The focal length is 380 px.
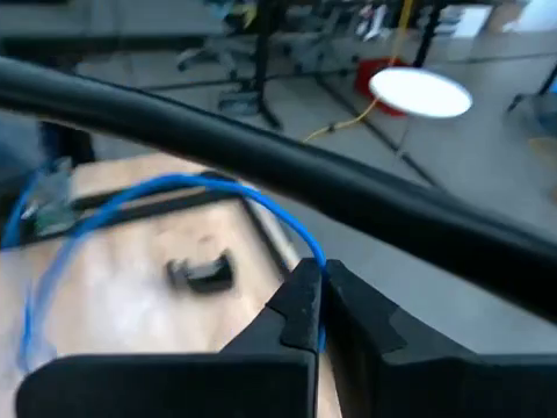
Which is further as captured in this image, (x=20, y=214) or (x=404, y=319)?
(x=20, y=214)

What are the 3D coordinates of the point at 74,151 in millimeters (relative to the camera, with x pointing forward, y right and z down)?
(873, -471, -133)

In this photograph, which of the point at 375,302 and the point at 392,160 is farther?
the point at 392,160

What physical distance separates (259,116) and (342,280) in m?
2.501

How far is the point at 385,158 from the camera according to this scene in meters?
2.306

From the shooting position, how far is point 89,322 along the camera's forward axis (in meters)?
0.519

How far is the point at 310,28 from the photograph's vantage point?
126.17 inches

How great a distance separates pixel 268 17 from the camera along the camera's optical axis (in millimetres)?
2234

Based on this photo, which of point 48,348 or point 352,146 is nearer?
point 48,348

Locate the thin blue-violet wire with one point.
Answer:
(168, 181)

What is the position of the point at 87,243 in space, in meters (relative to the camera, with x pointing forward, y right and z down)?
(0.619, -0.313, 0.056)

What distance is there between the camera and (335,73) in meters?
3.162

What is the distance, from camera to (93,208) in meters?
0.664

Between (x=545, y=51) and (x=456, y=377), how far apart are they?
5359 mm

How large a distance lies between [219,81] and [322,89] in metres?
0.784

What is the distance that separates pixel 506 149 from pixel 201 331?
8.871 ft

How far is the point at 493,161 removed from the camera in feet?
7.908

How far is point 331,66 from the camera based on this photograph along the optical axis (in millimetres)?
3189
